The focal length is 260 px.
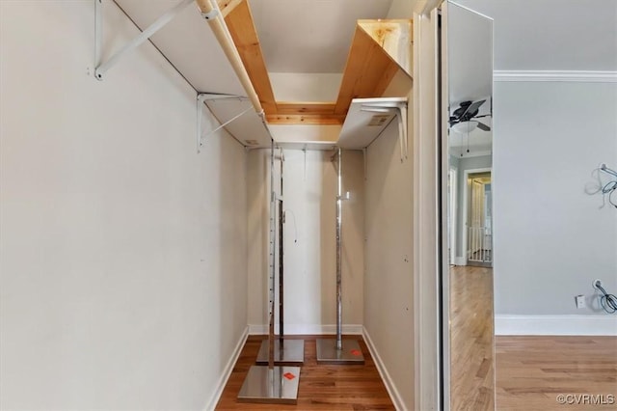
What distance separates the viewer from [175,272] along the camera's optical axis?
1.31 metres

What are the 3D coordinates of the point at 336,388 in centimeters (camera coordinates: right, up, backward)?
(22, -142, -203)

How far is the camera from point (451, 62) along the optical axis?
1254 millimetres

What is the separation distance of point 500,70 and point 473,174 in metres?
1.74

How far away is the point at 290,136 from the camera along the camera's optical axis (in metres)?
2.97

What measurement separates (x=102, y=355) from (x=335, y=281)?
2.44 metres

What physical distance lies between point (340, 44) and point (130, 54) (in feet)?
6.79

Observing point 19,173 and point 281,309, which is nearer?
point 19,173

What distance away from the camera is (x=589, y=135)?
215cm

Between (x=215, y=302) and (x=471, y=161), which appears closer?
(x=471, y=161)

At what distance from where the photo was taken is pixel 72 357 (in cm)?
70

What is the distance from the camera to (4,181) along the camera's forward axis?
1.74 ft

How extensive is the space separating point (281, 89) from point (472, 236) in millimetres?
2528

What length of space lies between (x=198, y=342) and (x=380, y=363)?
1515 mm

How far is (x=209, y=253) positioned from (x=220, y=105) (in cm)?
98

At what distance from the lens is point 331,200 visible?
3.03m

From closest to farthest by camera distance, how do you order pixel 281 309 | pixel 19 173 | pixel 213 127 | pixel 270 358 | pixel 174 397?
pixel 19 173 < pixel 174 397 < pixel 213 127 < pixel 270 358 < pixel 281 309

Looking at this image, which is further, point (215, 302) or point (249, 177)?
point (249, 177)

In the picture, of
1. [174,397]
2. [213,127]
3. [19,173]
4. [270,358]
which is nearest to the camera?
[19,173]

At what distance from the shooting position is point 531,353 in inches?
91.0

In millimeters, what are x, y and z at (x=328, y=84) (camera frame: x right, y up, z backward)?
(229, 1399, -3018)

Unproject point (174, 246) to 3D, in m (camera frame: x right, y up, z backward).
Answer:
(-0.66, -0.20, -1.29)

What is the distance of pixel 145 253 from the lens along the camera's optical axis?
1.04 metres
